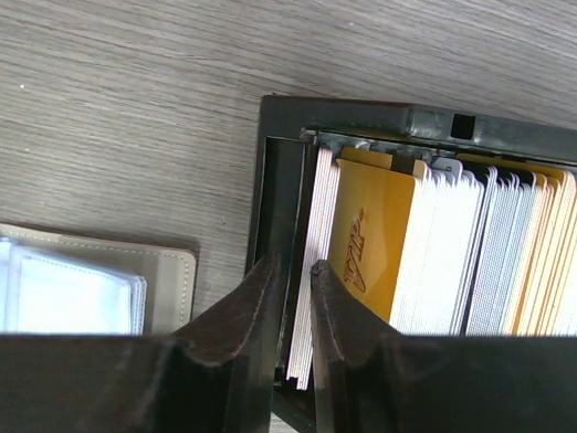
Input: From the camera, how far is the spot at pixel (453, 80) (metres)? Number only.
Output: 0.197
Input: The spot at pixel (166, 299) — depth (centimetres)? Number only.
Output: 20.4
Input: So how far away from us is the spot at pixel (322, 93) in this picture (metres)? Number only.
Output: 0.192
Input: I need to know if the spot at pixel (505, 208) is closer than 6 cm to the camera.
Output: No
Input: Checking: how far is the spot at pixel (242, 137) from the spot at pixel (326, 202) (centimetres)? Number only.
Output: 6.3
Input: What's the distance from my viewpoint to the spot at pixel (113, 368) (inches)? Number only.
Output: 1.3
